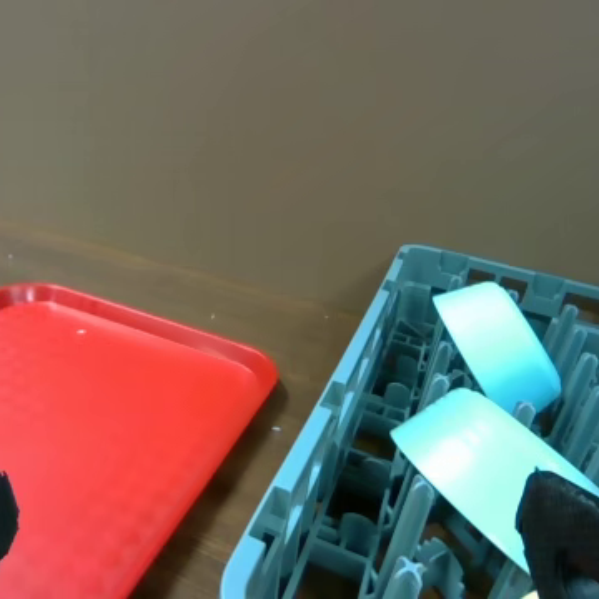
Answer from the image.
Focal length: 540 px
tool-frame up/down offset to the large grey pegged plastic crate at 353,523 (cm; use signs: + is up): -17.7
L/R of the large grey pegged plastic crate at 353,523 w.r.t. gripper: right
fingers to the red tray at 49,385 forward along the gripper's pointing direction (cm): 28.8
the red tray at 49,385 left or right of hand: left
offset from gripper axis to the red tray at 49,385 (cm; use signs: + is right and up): [-17.3, -16.9]
